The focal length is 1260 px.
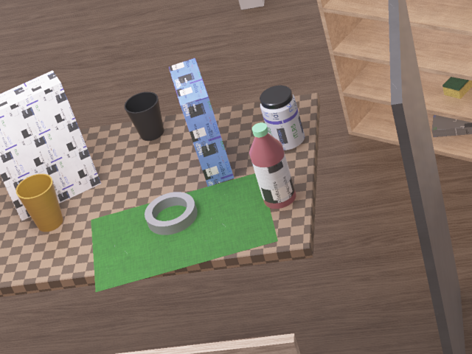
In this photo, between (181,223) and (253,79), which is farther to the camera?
(253,79)

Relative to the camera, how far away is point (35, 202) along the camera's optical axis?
2.65 meters

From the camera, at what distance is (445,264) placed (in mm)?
2791

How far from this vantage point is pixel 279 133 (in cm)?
269.0

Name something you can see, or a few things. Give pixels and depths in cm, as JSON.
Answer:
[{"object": "bottle", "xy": [271, 169], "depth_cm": 251.7}, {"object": "cup", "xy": [145, 115], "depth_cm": 282.3}]

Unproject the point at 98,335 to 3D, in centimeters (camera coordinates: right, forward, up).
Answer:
(-37.4, 343.2, -43.2)

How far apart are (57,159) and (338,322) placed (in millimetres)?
935

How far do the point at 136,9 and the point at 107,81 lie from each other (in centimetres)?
46.6

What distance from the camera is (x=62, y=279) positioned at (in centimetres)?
257.7

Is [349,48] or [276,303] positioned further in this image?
[349,48]

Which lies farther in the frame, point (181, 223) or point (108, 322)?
point (108, 322)

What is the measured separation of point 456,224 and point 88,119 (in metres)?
1.42

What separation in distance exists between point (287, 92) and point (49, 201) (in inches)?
21.73

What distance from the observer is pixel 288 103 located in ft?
8.72

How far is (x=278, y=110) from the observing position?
2.66m

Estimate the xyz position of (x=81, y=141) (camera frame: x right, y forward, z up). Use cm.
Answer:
(-33.3, 272.2, 7.7)

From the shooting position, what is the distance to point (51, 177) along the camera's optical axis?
8.781 ft

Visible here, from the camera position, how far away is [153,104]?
288.3 cm
